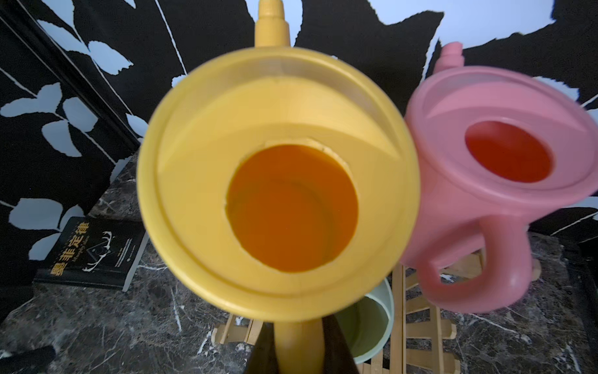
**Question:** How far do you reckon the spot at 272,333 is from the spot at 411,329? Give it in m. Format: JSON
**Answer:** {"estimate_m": 0.394}

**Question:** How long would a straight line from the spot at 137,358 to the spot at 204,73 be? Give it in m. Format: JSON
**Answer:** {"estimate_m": 0.544}

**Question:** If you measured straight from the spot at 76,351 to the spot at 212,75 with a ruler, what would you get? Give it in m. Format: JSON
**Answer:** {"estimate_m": 0.619}

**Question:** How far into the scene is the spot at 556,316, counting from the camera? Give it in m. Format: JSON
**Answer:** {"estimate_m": 0.411}

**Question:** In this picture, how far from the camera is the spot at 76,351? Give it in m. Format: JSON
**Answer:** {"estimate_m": 0.408}

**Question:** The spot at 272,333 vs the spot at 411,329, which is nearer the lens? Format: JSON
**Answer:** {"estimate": "spot at 272,333"}

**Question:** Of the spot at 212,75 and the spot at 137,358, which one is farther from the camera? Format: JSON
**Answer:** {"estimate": "spot at 137,358"}

